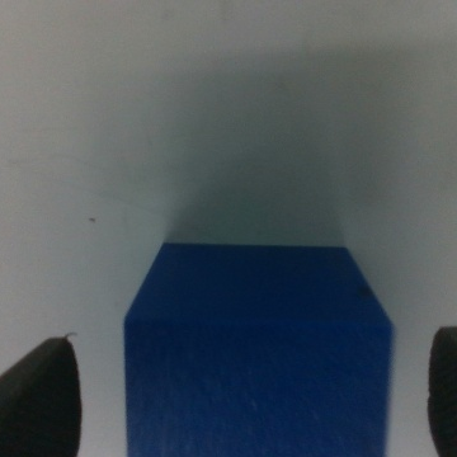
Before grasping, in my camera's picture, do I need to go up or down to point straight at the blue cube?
up
